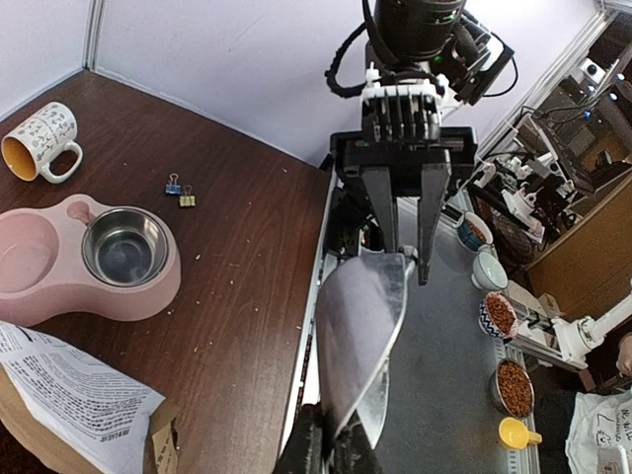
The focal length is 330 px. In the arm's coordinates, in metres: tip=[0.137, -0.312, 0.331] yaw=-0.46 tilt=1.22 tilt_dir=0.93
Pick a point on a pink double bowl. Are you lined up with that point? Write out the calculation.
Pink double bowl: at (84, 256)
Spot straight below the gripper: (328, 419)
Error right in the image ≈ -0.206 m
Error up in the image ≈ 0.197 m
Image right, in the arm's axes = (cos(yaw), sin(yaw)) = (cos(-0.46), sin(-0.46)) = (0.896, -0.444)
Image up, in the arm's axes = (-sin(yaw), cos(yaw)) = (0.444, 0.896)
Move = error right * image right + error up * image up = -0.206 * (0.896, -0.444) + 0.197 * (0.444, 0.896) = (-0.097, 0.268) m
Goal = tip + move = (0.137, -0.312) + (-0.097, 0.268) = (0.040, -0.044) m
Length of the move = sqrt((-0.097)^2 + 0.268^2) = 0.285 m
Lined up (within 0.02 m)? 0.285 >= 0.02, so no
